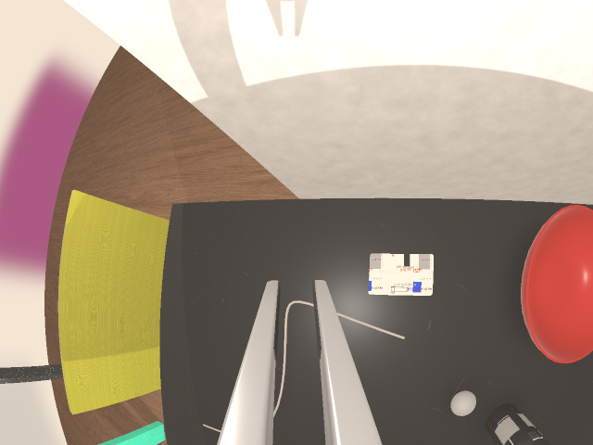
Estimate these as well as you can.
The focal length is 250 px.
Question: I'm checking: the card seen at <401, 274> further than 13 centimeters from the camera? Return a boolean.
Answer: True

Question: Is the distance from the camera to the bowl seen at <561, 286> greater than the distance to pixel <237, 146>? Return a boolean.
Answer: False

Question: For my depth test, please say which of pixel <464, 34> and the ball seen at <463, 403> is the farther object.
Answer: I think pixel <464, 34>.

